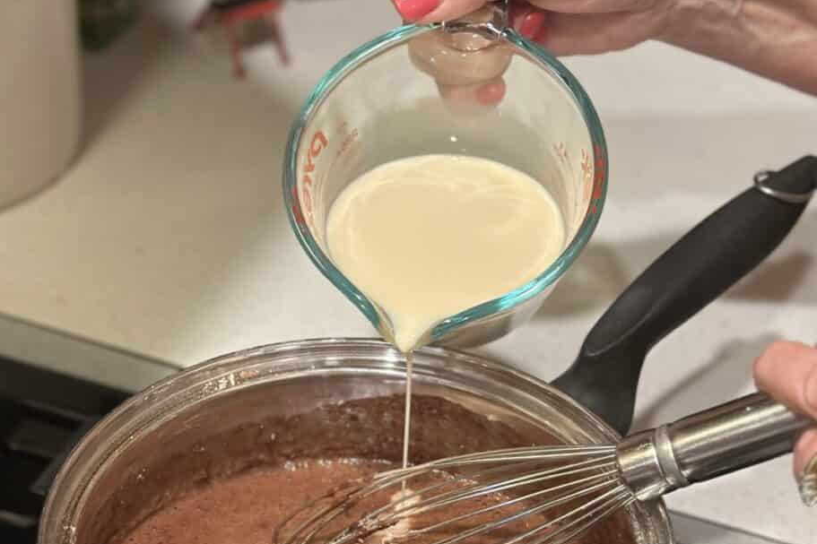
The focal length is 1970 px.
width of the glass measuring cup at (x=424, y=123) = 10.4 cm.
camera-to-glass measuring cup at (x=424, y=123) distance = 67.2 cm.
